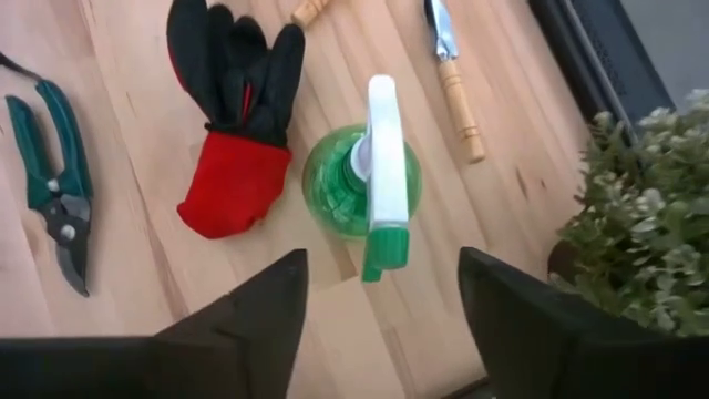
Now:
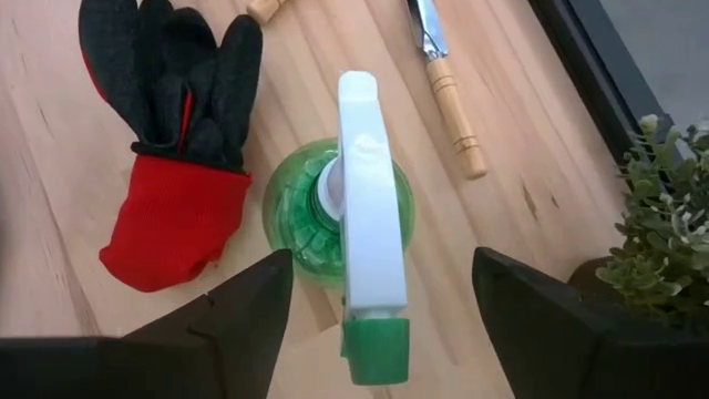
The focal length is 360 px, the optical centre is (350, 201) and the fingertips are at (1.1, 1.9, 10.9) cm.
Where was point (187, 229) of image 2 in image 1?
[245, 191]
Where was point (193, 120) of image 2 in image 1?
[251, 106]
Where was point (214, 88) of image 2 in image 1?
[267, 81]
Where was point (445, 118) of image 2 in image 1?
[452, 110]
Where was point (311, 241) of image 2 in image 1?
[341, 202]
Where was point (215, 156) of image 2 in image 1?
[267, 135]
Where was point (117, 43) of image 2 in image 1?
[195, 46]
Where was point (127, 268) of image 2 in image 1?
[198, 220]
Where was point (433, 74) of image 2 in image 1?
[444, 73]
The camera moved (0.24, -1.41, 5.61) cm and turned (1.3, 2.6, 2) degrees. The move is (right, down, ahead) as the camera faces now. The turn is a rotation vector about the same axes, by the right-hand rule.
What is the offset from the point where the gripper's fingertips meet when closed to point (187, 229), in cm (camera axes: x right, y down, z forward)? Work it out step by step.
Match in image 1: (245, 191)
Lens distortion: small
Without the rotation = (245, 191) rotated by (-1.3, -2.6, -2) degrees = (227, 203)
Disparity in x = 227 - 187 = 40 px
Pixels from centre = 227 - 350 = -123 px
Depth = (focal length * move right - pixels from centre * move ahead) / disparity = (360 * 0.24 - (-123) * 5.61) / 40 = (86.4 - (-690.03)) / 40 = 776.43 / 40 = 19.4 cm
Right of the camera = (x - centre x) * depth / focal length = (187 - 350) * 19.4 / 360 = -8.8 cm
Down from the camera = (y - centre y) * depth / focal length = (229 - 201) * 19.4 / 360 = 1.5 cm
Offset = (right, down, depth) - fingertips = (-8.8, 1.5, 19.4) - (1.1, 1.9, 10.9) = (-9.9, -0.4, 8.5) cm
Between the fingers? no
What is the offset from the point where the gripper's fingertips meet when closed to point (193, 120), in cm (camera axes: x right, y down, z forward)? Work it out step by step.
Match in image 1: (251, 106)
Lens distortion: small
Without the rotation = (251, 106) rotated by (-1.3, -2.6, -2) degrees = (231, 117)
Disparity in x = 231 - 193 = 38 px
Pixels from centre = 231 - 350 = -119 px
Depth = (focal length * move right - pixels from centre * move ahead) / disparity = (360 * 0.24 - (-119) * 5.61) / 38 = (86.4 - (-667.59)) / 38 = 753.99 / 38 = 19.8 cm
Right of the camera = (x - centre x) * depth / focal length = (193 - 350) * 19.8 / 360 = -8.6 cm
Down from the camera = (y - centre y) * depth / focal length = (120 - 201) * 19.8 / 360 = -4.5 cm
Offset = (right, down, depth) - fingertips = (-8.6, -4.5, 19.8) - (1.1, 1.9, 10.9) = (-9.7, -6.4, 8.9) cm
Between the fingers? no
